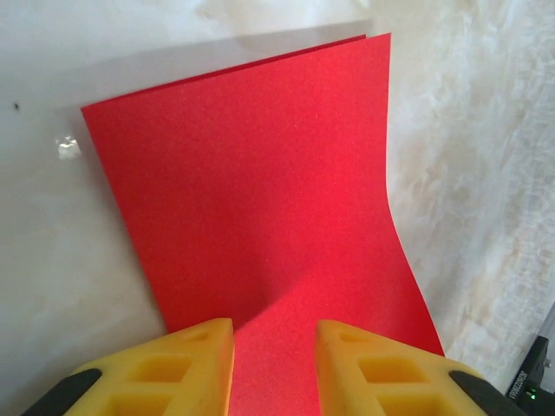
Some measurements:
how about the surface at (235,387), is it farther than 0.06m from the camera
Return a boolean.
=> True
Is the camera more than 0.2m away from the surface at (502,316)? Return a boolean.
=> True
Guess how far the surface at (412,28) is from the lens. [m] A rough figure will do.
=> From the viewpoint of this photo, the surface at (412,28) is 0.13m away.
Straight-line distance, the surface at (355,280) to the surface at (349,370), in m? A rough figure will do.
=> Measured in 3D, the distance from the surface at (355,280) to the surface at (349,370) is 0.07m.
